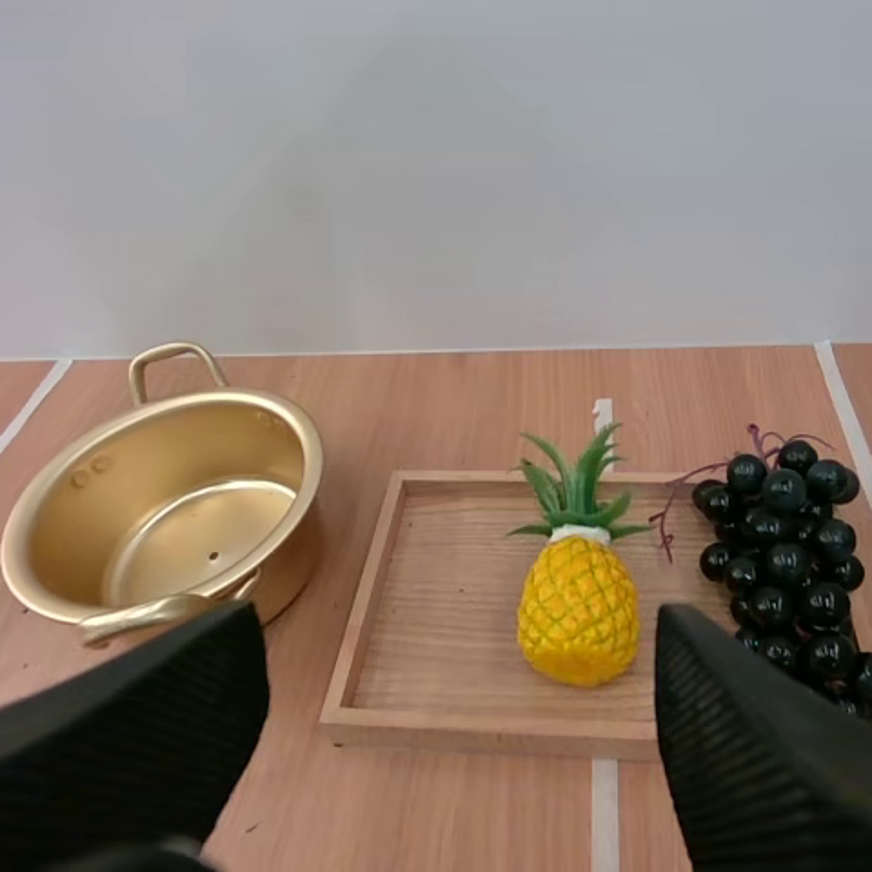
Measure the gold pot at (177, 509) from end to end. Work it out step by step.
Physical size ≈ 16.0 cm
Edge pixels: (69, 447), (297, 592)
Size in pixels = √((297 - 69)² + (592 - 447)²) = 270 px
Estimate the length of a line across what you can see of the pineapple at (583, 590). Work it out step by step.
Physical size ≈ 11.2 cm
Edge pixels: (577, 460), (588, 685)
Size in pixels = √((588 - 577)² + (685 - 460)²) = 225 px
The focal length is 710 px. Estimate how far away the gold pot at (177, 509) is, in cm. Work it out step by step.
Distance from the camera = focal length × physical size / size in pixels = 710 × 16.0 / 270 = 42.1 cm
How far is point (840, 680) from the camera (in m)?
0.307
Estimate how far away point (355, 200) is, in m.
0.467
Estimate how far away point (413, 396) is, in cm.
52.3
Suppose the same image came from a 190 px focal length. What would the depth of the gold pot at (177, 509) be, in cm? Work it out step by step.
Distance from the camera = focal length × physical size / size in pixels = 190 × 16.0 / 270 = 11.3 cm
